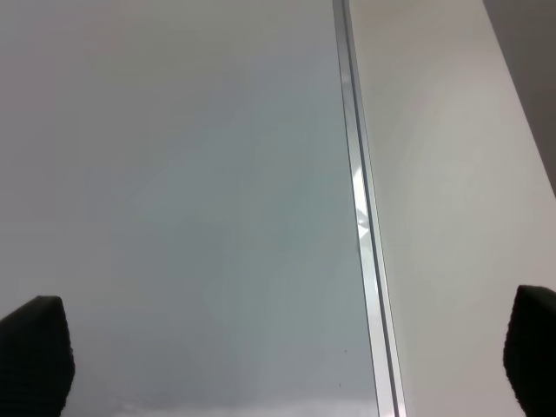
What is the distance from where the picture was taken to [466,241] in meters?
0.460

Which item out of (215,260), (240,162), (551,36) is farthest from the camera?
(551,36)

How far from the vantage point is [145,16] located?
641mm

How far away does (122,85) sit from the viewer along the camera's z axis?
564 millimetres

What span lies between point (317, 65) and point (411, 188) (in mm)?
194

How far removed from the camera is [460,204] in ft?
1.592

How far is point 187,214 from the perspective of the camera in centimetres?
47.1

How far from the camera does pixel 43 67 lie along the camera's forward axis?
0.575 m

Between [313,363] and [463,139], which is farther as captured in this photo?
[463,139]

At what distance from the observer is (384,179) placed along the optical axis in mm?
504

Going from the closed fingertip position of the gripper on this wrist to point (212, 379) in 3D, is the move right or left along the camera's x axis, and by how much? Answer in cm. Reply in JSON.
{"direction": "left", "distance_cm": 5.1}

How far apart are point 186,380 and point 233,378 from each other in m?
0.034

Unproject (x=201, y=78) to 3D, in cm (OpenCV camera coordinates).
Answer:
(-8.1, -14.6, 57.6)

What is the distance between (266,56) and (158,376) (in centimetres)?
38.0

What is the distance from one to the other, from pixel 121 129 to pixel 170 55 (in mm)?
124

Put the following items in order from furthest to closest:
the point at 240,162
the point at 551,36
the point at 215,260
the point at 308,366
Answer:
1. the point at 551,36
2. the point at 240,162
3. the point at 215,260
4. the point at 308,366

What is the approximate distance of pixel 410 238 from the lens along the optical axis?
46.2 centimetres

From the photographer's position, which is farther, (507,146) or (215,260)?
(507,146)

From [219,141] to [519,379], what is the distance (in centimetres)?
43.6

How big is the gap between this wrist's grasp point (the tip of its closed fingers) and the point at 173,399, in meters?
0.283

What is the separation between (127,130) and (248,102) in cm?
12.9

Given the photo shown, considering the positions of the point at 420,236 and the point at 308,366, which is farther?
the point at 420,236

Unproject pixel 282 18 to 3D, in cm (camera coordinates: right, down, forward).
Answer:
(0.8, -23.8, 64.8)

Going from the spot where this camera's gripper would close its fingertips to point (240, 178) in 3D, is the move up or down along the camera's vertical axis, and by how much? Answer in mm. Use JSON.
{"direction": "up", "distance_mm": 62}

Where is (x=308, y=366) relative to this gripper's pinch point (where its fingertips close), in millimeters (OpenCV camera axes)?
(20, 83, 268)

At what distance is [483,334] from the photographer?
40.6 cm

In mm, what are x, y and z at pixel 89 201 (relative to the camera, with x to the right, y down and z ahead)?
(-167, -10, 474)
